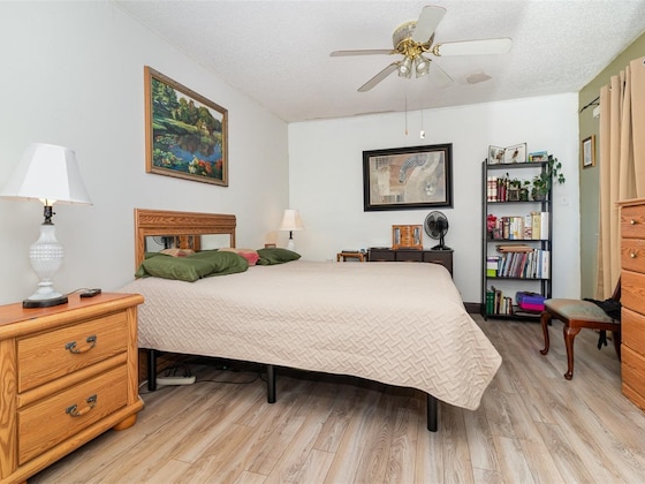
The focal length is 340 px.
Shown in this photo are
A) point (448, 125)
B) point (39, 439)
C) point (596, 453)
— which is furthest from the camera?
point (448, 125)

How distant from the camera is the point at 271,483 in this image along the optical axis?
132 cm

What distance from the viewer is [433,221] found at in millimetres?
4179

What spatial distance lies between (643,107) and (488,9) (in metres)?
1.38

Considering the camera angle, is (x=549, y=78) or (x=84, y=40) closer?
(x=84, y=40)

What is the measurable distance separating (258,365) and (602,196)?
10.9 feet

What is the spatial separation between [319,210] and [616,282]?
10.4ft

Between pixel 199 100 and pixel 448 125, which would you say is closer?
pixel 199 100

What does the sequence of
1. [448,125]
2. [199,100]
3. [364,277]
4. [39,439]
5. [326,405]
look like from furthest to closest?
[448,125] → [199,100] → [364,277] → [326,405] → [39,439]

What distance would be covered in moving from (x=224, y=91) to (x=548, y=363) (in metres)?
3.64

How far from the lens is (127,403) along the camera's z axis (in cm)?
166

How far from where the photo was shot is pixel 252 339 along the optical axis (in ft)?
5.99

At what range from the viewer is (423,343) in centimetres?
154

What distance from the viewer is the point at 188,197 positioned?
285cm

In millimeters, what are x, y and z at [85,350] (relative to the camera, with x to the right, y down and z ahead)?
(-1029, 472, 1430)

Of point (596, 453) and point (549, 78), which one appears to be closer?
point (596, 453)

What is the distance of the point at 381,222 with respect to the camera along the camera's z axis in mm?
4497

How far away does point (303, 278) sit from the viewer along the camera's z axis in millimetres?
2348

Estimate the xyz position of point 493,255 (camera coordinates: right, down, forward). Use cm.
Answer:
(201, 16, 411)

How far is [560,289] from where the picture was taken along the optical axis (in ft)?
13.1

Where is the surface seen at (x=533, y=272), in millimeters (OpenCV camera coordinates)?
(2288, 331, 3805)

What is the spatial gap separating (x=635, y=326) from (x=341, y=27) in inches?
104

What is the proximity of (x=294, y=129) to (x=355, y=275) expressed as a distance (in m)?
3.04
